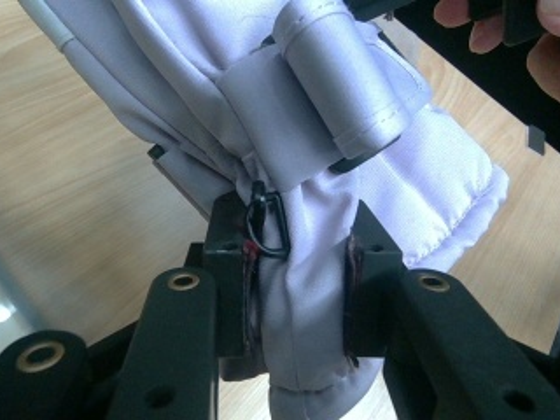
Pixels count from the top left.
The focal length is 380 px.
Let me check the distance from the spot at column 233, row 116 to the small black clip at column 266, row 226. (in meters) ~0.027 m
Give me the range from the camera to the small black clip at column 266, row 226. (in meters) ~0.090 m
Out of the spot at column 233, row 116 and the spot at column 98, row 361, which is closer in? The spot at column 98, row 361
Checking: how far is the spot at column 331, row 216 from my camera right now? (in meters) ~0.092 m
How far into the scene is the spot at column 343, row 69, counting from the camera? (in meters) ~0.077 m
Quick one: depth of the spot at column 252, row 359? (in meters) ~0.094 m
Please give distance of the spot at column 343, row 69 from the spot at column 98, row 361. (in meters) ~0.072 m
Tell me the distance between the spot at column 252, row 359 and the spot at column 249, row 350. (in meters) ~0.004 m
